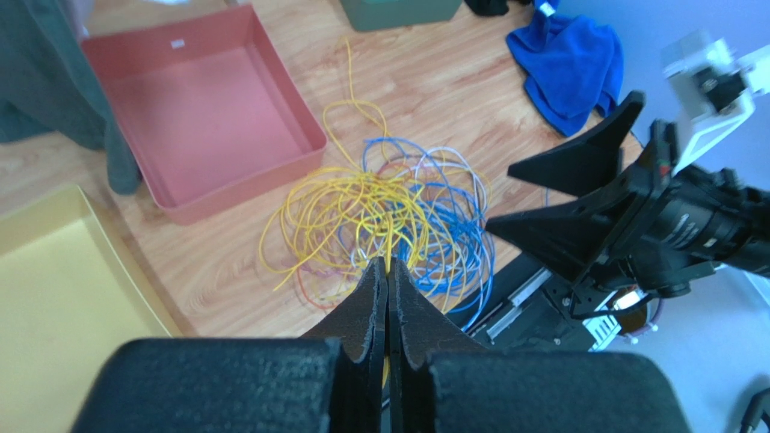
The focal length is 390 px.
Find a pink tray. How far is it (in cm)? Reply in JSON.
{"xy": [220, 127], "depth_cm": 46.1}
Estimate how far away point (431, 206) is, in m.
0.509
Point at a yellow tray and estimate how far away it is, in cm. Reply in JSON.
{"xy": [81, 304], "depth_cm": 37.1}
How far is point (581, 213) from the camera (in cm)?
26.0
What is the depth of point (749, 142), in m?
0.595
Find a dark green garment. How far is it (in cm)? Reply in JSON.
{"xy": [52, 95], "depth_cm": 34.0}
